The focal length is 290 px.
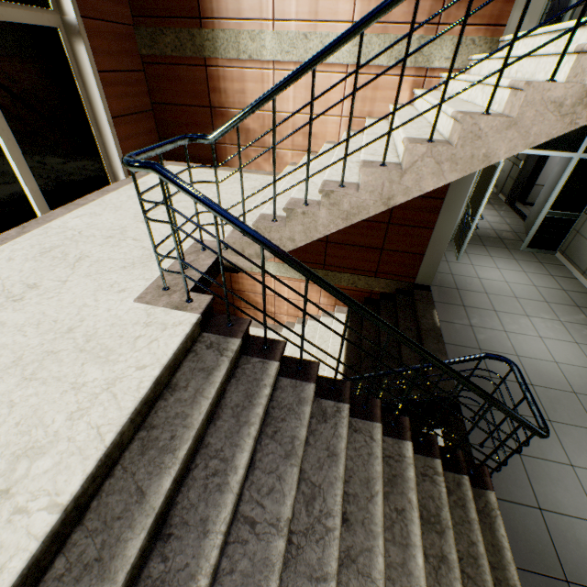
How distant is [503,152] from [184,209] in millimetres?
3130

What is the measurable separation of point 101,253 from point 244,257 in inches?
66.1

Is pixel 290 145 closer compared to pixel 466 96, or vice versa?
pixel 466 96

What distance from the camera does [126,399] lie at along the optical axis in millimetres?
1558

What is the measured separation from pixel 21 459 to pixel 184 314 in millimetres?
1074

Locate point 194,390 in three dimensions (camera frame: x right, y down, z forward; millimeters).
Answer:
(-609, 598, 1812)

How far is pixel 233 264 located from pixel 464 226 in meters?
5.60

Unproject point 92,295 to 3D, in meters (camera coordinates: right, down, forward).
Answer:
(-1.52, 0.02, 2.21)

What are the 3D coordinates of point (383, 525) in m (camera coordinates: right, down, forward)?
(0.58, 1.49, 1.89)

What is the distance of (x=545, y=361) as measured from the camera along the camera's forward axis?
4141 millimetres

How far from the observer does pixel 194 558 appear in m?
1.33

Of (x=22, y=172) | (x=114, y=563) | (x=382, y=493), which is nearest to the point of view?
(x=114, y=563)

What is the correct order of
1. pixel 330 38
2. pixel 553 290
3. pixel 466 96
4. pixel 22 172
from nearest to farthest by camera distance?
pixel 466 96, pixel 22 172, pixel 330 38, pixel 553 290

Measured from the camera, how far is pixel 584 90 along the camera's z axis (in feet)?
5.20

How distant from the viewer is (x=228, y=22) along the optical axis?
3.84 metres

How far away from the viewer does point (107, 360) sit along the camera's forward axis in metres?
1.75

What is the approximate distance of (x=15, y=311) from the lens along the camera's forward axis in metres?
2.05

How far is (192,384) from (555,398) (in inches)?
173

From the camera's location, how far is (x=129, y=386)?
1.62 m

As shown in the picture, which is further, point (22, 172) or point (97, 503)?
point (22, 172)

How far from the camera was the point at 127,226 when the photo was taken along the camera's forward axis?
10.3 feet

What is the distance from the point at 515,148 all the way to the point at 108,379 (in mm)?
2767

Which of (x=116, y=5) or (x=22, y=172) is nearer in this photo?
(x=22, y=172)
